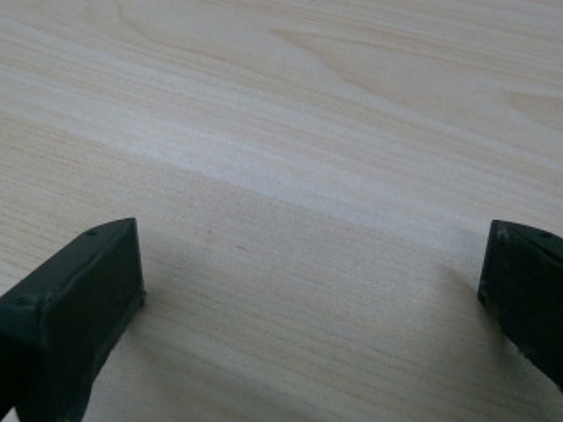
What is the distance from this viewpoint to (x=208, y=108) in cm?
13.0

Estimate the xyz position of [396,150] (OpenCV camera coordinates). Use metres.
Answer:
(0.037, -0.019, 0.123)

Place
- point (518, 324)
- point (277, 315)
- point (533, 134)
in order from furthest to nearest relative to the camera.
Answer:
point (533, 134)
point (277, 315)
point (518, 324)

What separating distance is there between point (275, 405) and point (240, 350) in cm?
1.5

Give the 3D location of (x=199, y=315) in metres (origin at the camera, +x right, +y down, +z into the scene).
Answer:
(-0.021, 0.027, 0.099)

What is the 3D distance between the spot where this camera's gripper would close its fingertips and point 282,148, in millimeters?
29

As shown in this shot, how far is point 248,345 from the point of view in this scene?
96mm

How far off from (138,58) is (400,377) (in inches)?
5.34

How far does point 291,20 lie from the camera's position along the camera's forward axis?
15.1 cm

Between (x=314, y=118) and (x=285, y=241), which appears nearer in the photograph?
(x=285, y=241)

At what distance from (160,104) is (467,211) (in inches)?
4.12

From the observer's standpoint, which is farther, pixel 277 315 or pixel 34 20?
pixel 34 20

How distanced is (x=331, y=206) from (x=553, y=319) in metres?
0.060

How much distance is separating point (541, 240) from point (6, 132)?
154 millimetres

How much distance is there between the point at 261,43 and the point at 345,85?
1.47 inches

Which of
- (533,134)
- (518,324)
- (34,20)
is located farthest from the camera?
(34,20)

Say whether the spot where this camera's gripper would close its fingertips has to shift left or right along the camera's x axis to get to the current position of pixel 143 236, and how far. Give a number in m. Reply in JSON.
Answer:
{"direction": "left", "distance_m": 0.047}

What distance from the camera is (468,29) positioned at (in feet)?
0.492

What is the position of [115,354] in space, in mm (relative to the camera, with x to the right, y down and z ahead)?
(-41, 36, 94)

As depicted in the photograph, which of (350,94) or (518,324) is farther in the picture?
(350,94)

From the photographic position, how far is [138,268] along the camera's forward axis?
0.083m

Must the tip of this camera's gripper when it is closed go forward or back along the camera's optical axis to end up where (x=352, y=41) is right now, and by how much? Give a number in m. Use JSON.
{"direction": "forward", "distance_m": 0.034}

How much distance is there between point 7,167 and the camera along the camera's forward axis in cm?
11.8

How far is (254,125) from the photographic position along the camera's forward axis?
5.00 inches

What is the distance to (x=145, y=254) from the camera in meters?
0.106

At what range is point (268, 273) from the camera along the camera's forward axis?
0.342 ft

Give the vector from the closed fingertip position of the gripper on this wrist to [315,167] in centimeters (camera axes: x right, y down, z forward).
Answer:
(0.4, -2.0, 0.7)
